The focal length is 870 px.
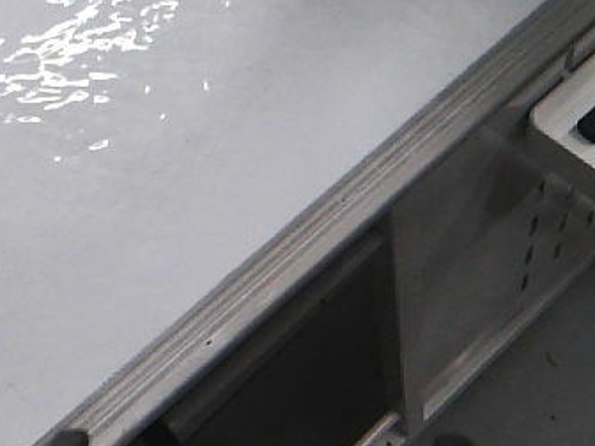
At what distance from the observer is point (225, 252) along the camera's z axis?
0.949 feet

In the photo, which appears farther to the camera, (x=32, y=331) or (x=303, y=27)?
(x=303, y=27)

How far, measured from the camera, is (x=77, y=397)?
27.1 cm

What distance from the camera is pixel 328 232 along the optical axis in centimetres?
30.3

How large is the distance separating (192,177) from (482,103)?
116 mm

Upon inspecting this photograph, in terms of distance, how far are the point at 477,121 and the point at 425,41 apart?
3.6cm

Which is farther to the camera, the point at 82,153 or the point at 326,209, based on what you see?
the point at 326,209

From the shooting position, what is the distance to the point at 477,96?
32.7 centimetres

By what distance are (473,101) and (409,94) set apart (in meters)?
0.027

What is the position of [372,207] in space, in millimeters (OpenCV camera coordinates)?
(27, -5, 310)

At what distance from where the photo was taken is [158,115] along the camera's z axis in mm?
274

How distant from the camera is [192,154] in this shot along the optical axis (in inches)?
11.05

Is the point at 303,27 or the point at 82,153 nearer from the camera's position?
the point at 82,153

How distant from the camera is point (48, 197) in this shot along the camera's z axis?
261 mm

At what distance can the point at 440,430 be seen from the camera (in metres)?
1.104

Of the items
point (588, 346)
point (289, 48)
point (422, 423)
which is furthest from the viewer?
point (588, 346)

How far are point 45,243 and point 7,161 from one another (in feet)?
0.087

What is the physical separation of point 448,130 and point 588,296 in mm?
923

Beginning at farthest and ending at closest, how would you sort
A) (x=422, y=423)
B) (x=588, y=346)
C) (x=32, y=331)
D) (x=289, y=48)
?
(x=588, y=346) > (x=422, y=423) > (x=289, y=48) > (x=32, y=331)

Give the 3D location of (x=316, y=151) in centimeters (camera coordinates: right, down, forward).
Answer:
(0.6, -2.5, 30.0)

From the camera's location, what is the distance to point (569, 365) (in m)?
1.130

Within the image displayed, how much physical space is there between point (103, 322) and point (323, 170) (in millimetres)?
91

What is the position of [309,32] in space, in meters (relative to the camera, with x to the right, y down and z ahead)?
(0.004, -0.064, 0.295)
